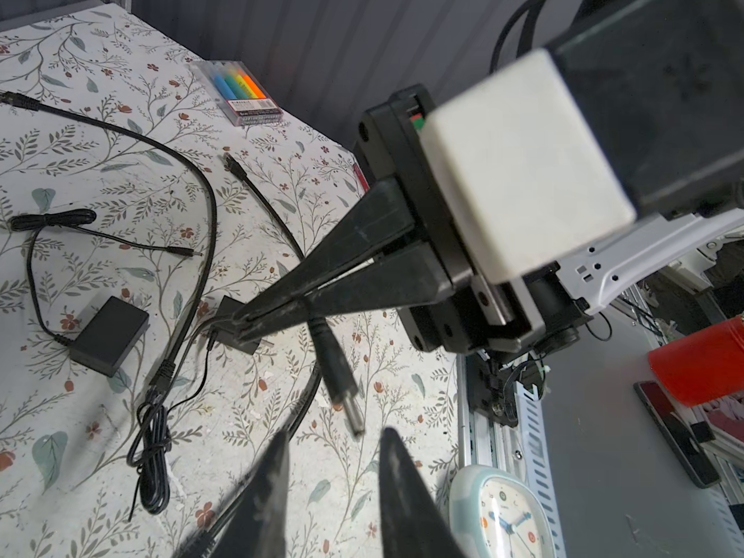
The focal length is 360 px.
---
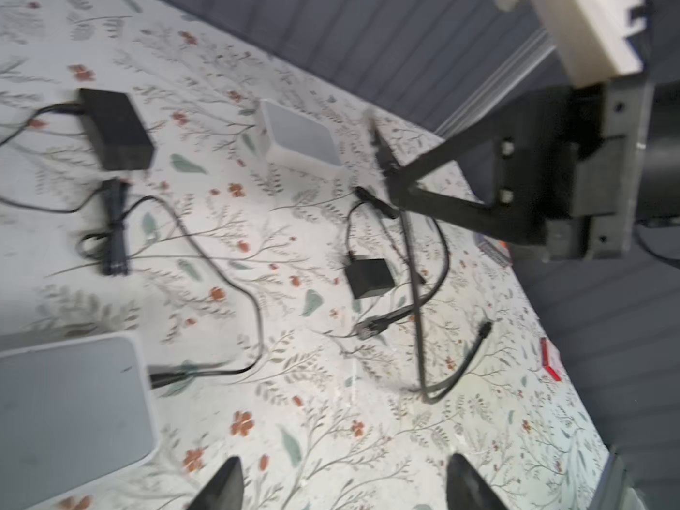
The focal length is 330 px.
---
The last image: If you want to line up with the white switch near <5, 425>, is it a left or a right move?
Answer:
Left.
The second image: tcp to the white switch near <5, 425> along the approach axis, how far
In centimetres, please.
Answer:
5 cm.
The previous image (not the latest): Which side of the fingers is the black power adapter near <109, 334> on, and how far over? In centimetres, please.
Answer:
18 cm to the left.
